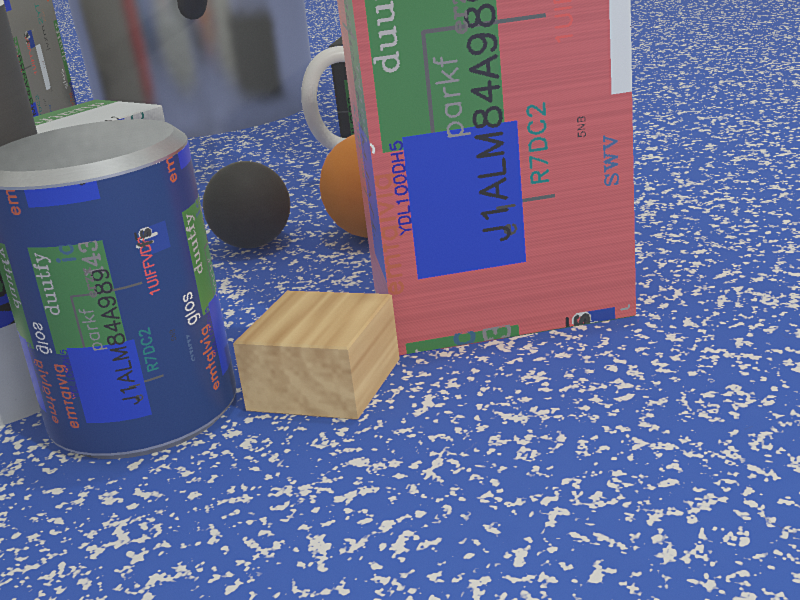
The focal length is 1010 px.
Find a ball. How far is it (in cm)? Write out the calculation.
Location: (246, 204)
Edge pixels: (247, 161), (247, 247)
Apparent span = 247 − 161 = 86 px
Real span ≈ 4.6 cm
Depth = focal length × real span / apparent span = 1010 × 4.6 / 86 = 54.0 cm
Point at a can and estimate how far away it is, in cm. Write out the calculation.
Location: (113, 286)
Edge pixels: (78, 125), (143, 454)
Apparent span = √((143 − 78)² + (454 − 125)²) = 335 px
Real span ≈ 12.4 cm
Depth = focal length × real span / apparent span = 1010 × 12.4 / 335 = 37.4 cm
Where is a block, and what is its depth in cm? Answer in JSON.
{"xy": [318, 354], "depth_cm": 37.0}
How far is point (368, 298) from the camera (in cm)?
40.3
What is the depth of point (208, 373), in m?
0.374
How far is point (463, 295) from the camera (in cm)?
41.5
